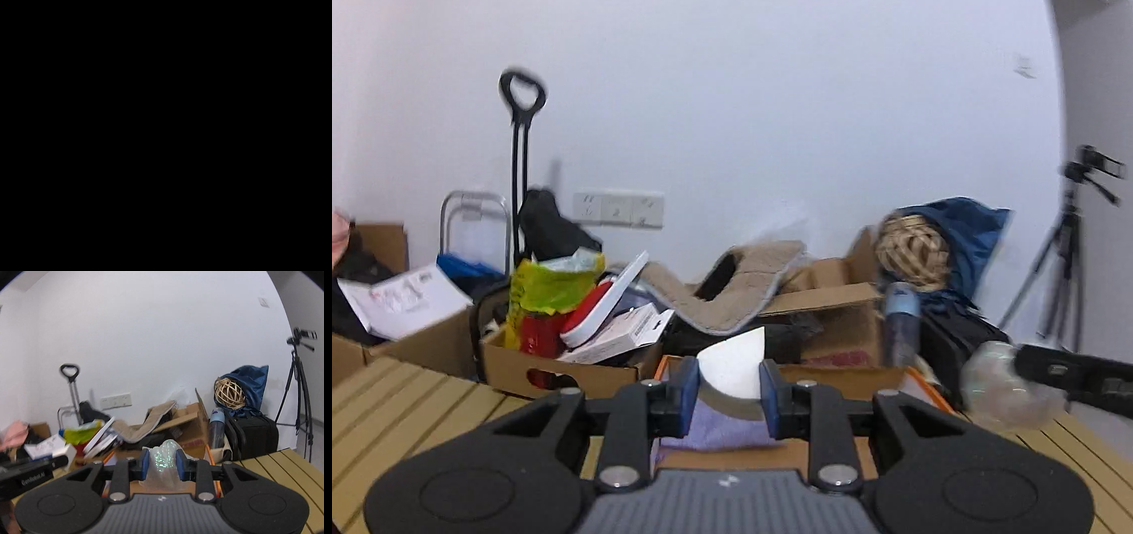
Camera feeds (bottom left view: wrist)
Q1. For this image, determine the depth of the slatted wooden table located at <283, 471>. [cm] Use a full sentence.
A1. From the viewpoint of this photo, the slatted wooden table located at <283, 471> is 32.1 centimeters away.

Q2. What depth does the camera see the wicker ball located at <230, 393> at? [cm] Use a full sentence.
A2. The range from the camera to the wicker ball located at <230, 393> is 80.4 centimeters.

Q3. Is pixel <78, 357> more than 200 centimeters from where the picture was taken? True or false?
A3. false

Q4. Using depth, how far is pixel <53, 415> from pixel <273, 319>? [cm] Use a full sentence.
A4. The vector from pixel <53, 415> to pixel <273, 319> has a length of 214.1 centimeters.

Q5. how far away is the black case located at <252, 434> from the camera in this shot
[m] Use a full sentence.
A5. Along the camera's viewing axis, the black case located at <252, 434> is 0.609 meters out.

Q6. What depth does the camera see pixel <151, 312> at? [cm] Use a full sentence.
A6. From the lens, pixel <151, 312> is about 89.9 centimeters away.

